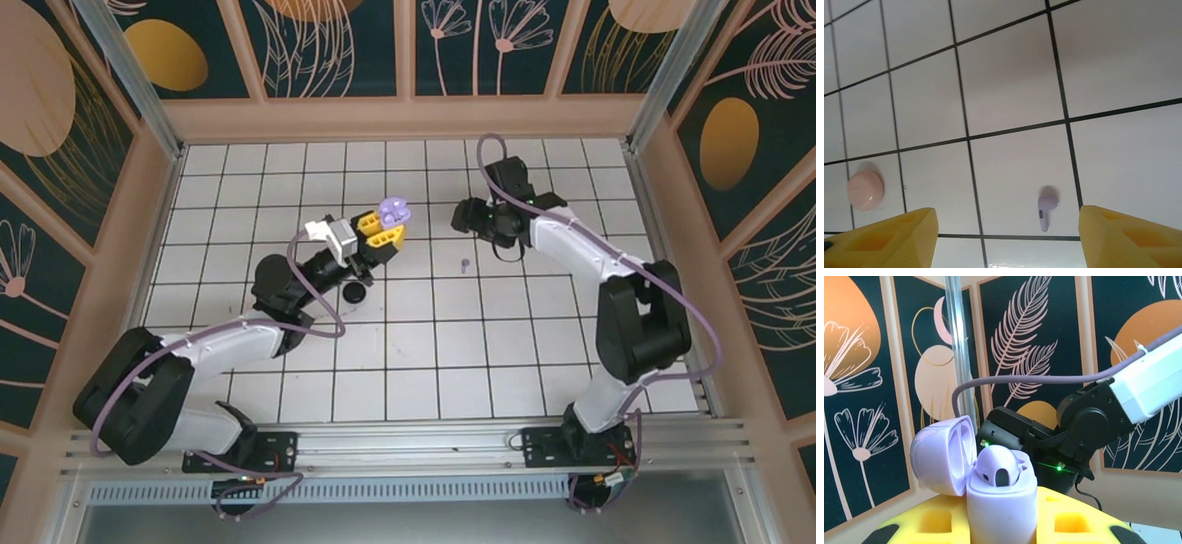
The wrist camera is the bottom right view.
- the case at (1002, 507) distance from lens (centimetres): 6.0
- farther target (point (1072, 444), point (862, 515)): point (862, 515)
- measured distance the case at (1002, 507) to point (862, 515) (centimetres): 62.0
